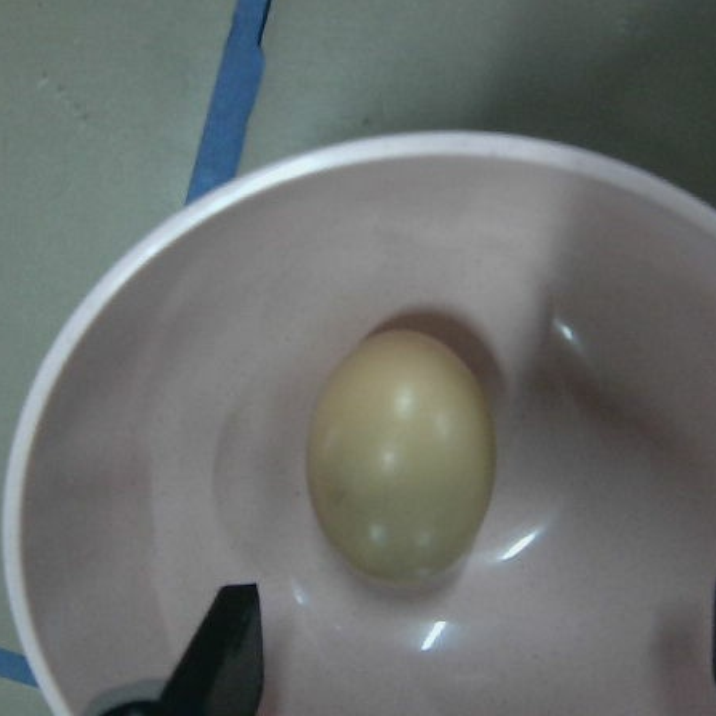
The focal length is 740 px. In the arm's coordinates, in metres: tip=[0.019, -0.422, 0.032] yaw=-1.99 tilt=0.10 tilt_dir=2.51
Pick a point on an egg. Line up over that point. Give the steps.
Egg: pixel (399, 463)
Going straight down, the gripper lands at: (476, 535)
Gap right in the image ≈ -0.017 m
Gap up in the image ≈ 0.031 m
Image right, in the arm's axes = (cos(yaw), sin(yaw)) = (cos(-1.99), sin(-1.99)) = (-0.407, -0.913)
Image up, in the arm's axes = (-sin(yaw), cos(yaw)) = (0.913, -0.407)
Move = gap right * image right + gap up * image up = -0.017 * (-0.407, -0.913) + 0.031 * (0.913, -0.407) = (0.035, 0.003) m
Target = tip + move = (0.019, -0.422) + (0.035, 0.003) = (0.054, -0.419) m
Distance to move = sqrt(0.035^2 + 0.003^2) = 0.035 m
Lined up to begin with (within 0.02 m)? 0.035 >= 0.02, so no
